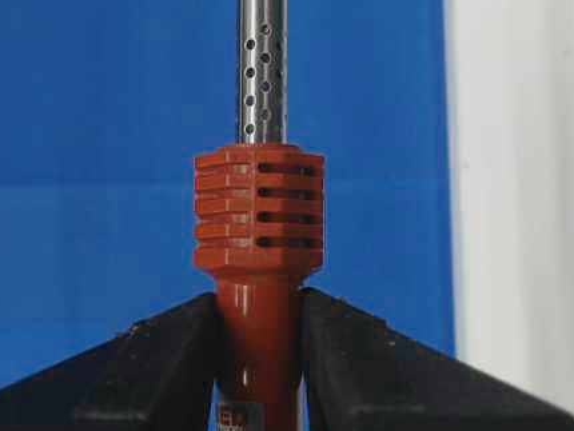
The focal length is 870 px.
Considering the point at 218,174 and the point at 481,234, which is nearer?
the point at 218,174

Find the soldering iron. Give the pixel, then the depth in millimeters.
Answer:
[258, 267], 148 millimeters

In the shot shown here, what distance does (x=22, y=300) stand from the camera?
1.087 ft

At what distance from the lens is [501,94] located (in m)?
0.307

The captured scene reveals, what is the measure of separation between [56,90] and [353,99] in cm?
11.6

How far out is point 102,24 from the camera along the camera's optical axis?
340 millimetres

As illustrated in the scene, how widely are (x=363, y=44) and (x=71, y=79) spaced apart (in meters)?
0.115

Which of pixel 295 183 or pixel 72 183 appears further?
pixel 72 183

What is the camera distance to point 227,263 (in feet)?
0.490

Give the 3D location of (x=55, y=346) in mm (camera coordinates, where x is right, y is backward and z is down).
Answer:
(-89, -329, 50)

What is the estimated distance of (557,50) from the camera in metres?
0.303

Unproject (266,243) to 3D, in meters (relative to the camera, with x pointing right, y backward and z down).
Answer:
(-0.004, -0.152, 0.005)

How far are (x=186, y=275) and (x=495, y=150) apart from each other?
124 millimetres

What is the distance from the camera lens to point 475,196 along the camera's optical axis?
0.320 meters

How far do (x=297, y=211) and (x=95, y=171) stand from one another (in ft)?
0.653

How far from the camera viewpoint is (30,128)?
1.108 feet

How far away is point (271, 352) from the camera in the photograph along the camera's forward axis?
15.0cm
